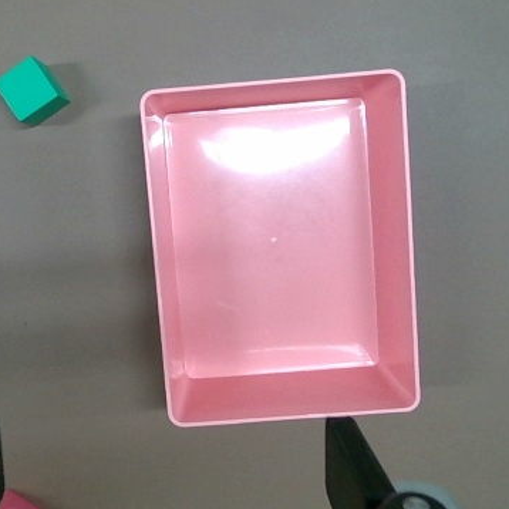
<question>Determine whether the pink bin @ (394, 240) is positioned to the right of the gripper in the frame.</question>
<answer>yes</answer>
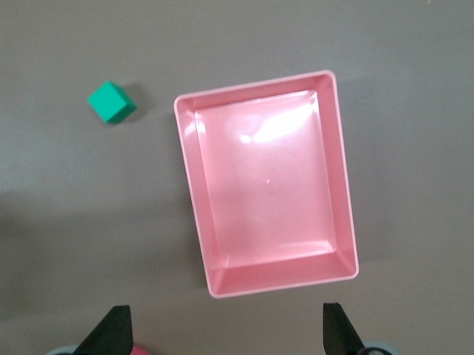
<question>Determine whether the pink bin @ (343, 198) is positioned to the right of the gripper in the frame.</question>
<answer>yes</answer>
